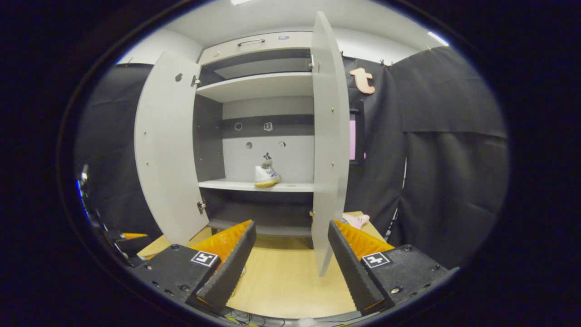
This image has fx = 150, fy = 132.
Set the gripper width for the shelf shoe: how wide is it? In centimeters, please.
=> 8.0
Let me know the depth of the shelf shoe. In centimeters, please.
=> 45.3
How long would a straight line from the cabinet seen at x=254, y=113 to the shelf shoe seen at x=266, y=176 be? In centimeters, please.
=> 39.6
